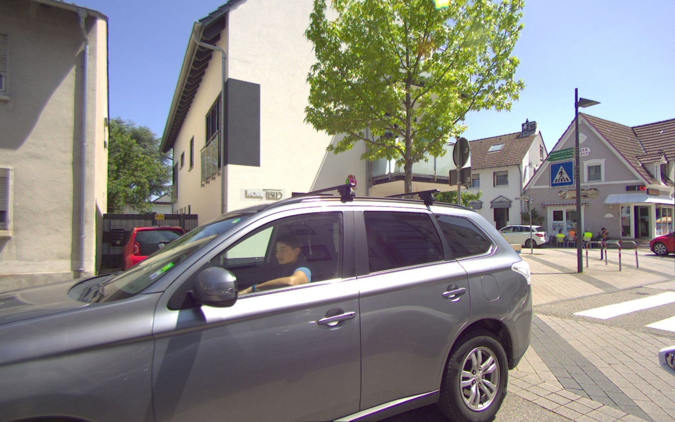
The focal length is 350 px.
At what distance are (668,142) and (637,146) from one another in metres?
1.74

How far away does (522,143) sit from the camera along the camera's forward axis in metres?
29.6

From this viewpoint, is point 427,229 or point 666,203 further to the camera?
point 666,203

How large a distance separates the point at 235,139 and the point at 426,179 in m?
6.03

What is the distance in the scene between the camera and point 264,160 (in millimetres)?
9958

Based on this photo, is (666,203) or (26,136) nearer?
(26,136)

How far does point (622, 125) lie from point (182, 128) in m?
33.0

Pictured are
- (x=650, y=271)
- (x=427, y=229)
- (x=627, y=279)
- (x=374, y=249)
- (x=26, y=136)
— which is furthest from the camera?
(x=650, y=271)

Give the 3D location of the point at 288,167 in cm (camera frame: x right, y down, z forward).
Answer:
(-154, -133, 1033)

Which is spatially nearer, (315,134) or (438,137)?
(438,137)

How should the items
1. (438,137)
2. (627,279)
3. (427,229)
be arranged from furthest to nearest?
(627,279) > (438,137) > (427,229)

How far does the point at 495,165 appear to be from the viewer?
29163mm

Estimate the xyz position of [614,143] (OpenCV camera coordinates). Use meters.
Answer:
(19.16, -4.68, 24.14)

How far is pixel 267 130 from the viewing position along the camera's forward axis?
33.0 feet

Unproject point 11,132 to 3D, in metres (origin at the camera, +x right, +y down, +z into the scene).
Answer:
(-6.88, -1.62, 7.23)

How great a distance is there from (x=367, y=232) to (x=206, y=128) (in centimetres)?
1174

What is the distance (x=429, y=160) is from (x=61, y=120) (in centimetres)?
966

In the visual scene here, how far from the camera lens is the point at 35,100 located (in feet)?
24.4

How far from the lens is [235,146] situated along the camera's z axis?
952 cm

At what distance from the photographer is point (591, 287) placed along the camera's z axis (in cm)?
806

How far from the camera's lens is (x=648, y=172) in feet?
77.4

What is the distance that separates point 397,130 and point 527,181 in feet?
81.9

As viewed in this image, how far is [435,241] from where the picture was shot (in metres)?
4.30
